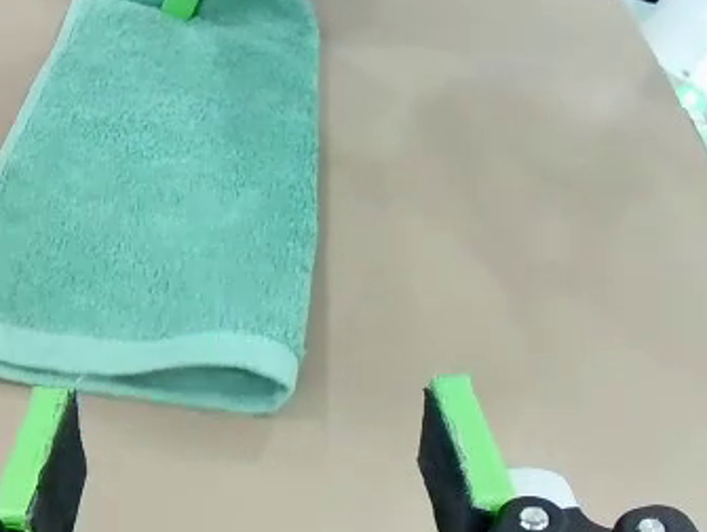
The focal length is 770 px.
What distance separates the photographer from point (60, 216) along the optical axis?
37.0 centimetres

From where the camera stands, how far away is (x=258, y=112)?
450mm

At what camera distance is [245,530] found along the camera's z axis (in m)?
0.30

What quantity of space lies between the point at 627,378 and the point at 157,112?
12.00 inches

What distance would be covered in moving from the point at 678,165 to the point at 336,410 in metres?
0.33

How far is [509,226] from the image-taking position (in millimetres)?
443

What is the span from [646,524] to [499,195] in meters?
0.36

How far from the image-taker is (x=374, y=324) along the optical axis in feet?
1.24

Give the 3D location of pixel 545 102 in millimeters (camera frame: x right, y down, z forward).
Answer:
(141, -115, 534)

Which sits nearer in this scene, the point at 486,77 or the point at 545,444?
the point at 545,444

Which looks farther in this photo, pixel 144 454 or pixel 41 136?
pixel 41 136

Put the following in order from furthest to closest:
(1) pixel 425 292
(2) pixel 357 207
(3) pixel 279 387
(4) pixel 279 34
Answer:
(4) pixel 279 34
(2) pixel 357 207
(1) pixel 425 292
(3) pixel 279 387

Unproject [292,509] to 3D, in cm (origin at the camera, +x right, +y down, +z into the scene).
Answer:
(-2.3, 10.1, 30.7)

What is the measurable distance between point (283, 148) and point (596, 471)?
0.24 metres

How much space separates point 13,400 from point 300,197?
0.19 m

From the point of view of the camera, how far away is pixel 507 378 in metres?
0.37

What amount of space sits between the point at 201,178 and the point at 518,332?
0.616 feet

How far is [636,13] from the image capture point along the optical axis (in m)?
0.93

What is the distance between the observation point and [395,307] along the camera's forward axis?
387 millimetres

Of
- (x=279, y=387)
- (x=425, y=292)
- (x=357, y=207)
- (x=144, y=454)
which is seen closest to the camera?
(x=144, y=454)

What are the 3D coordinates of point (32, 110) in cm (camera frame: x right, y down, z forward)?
(-18.7, -9.0, 41.3)

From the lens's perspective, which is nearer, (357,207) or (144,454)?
(144,454)

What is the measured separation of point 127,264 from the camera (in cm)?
36.2
